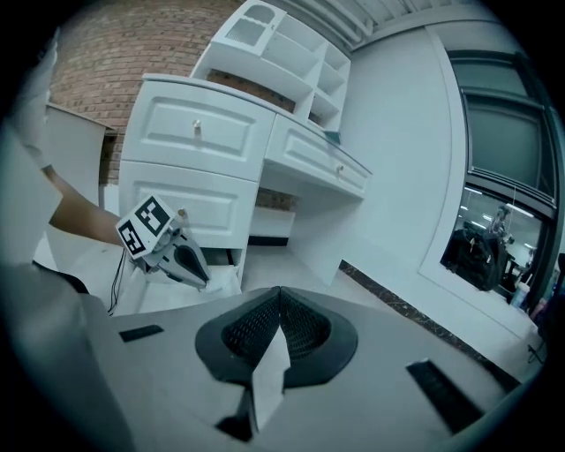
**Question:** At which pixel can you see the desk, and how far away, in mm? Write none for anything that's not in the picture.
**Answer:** (194,132), 261 mm

